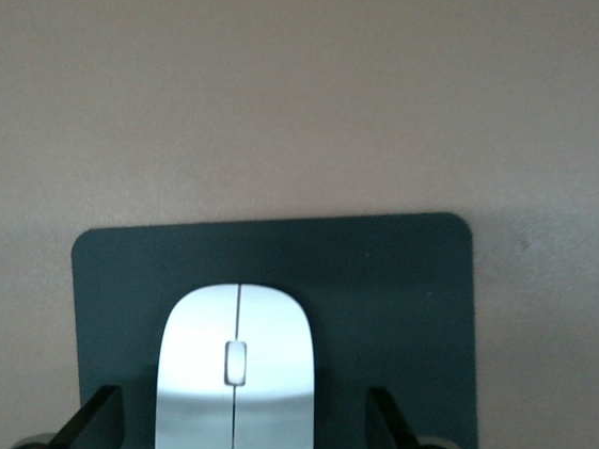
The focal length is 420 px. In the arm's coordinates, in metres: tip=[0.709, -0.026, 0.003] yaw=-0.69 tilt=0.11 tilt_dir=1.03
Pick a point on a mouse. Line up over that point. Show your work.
Mouse: pixel (235, 390)
Where the gripper would land: (244, 410)
Gap right in the image ≈ -0.002 m
Gap up in the image ≈ 0.012 m
Image right, in the arm's axes = (cos(yaw), sin(yaw)) = (cos(-0.69), sin(-0.69)) = (0.771, -0.637)
Image up, in the arm's axes = (-sin(yaw), cos(yaw)) = (0.637, 0.771)
Move = gap right * image right + gap up * image up = -0.002 * (0.771, -0.637) + 0.012 * (0.637, 0.771) = (0.006, 0.011) m
New position = tip + move = (0.709, -0.026) + (0.006, 0.011) = (0.715, -0.015) m
Distance to move = sqrt(0.006^2 + 0.011^2) = 0.013 m
Already lined up (within 0.02 m)? 0.013 < 0.02, so yes
